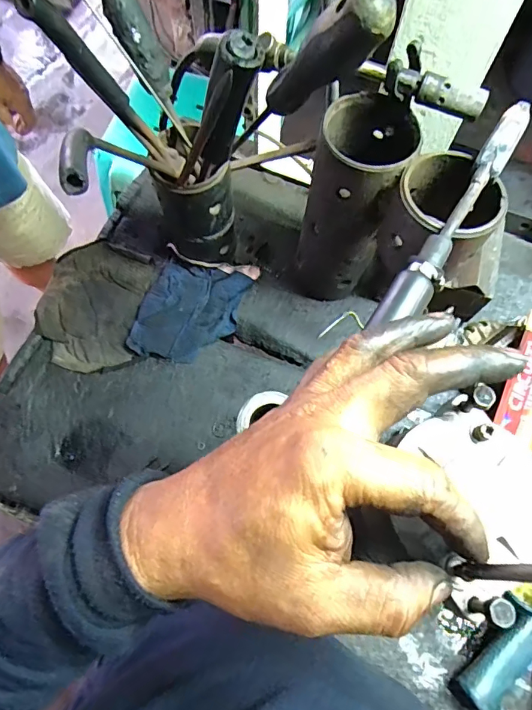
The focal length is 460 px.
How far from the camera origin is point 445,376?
0.630 feet

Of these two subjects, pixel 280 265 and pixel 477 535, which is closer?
pixel 477 535

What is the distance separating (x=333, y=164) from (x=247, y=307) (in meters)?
0.227

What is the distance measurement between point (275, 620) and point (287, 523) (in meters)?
0.038

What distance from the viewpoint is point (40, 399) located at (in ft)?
1.786

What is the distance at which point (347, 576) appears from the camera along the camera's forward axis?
0.174m

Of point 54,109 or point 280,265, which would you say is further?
point 54,109

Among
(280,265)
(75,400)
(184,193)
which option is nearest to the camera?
(184,193)

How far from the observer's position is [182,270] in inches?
23.03

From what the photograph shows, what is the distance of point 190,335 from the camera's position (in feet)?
1.862

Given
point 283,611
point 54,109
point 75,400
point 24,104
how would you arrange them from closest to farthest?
point 283,611 → point 75,400 → point 24,104 → point 54,109

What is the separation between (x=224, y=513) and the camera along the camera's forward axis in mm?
179

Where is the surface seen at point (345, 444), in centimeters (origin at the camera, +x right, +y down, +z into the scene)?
(3.0, 3.3, 17.2)

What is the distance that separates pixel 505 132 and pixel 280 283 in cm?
30.1

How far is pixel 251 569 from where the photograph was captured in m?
0.173

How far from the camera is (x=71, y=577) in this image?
0.193 meters

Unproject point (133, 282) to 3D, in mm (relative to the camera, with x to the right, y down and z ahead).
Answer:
(-170, -93, 594)

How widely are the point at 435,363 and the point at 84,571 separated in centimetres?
17.0

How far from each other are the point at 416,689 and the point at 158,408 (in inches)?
15.38

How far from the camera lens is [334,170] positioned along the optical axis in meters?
0.409

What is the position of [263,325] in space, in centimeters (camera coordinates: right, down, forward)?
(-0.3, -3.7, 59.0)

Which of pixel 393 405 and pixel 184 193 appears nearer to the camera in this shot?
pixel 393 405

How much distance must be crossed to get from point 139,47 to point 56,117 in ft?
6.563
